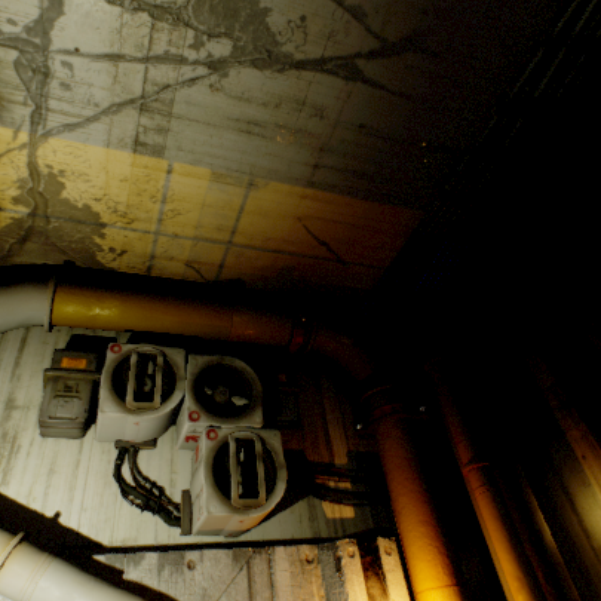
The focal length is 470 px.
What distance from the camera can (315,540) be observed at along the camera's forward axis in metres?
5.13

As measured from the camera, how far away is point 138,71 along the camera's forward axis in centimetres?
398

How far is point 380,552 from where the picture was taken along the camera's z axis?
4.86 meters

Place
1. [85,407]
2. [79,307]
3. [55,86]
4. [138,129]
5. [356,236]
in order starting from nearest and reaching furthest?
[55,86] < [138,129] < [85,407] < [79,307] < [356,236]

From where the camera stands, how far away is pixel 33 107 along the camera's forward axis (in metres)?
4.08

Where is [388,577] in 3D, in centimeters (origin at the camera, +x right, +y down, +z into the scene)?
(81, 257, 474)

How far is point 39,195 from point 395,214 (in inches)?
159

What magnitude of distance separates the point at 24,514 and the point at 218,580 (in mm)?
1832

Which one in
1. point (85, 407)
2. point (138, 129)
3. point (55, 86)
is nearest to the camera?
point (55, 86)

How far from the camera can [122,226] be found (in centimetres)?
532

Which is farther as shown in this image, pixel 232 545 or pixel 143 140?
pixel 232 545

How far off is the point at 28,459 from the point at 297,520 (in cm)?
274

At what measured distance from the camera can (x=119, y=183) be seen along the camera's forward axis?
15.9 feet

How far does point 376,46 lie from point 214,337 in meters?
3.60

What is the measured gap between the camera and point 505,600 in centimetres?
484

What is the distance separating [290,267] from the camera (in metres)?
6.28

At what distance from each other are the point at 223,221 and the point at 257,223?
0.41 meters

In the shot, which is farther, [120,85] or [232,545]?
[232,545]

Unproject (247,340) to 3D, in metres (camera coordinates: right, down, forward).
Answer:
(-0.67, 0.46, 5.87)

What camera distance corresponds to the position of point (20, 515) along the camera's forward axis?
4302 mm

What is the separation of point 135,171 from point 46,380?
2.33 meters

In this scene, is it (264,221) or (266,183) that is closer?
(266,183)

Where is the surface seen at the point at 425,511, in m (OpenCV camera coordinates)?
(1.24, 2.08, 5.03)
